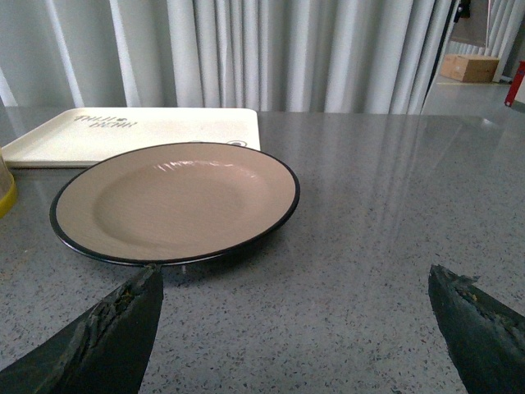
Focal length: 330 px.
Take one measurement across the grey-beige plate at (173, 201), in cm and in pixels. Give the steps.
Physical size ≈ 21.0 cm
Edges: (50, 214), (300, 194)
Size in the image = sqrt((300 - 50)^2 + (214 - 194)^2) = 251 px
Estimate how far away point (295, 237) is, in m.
0.325
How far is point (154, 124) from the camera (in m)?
0.626
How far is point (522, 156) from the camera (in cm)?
52.3
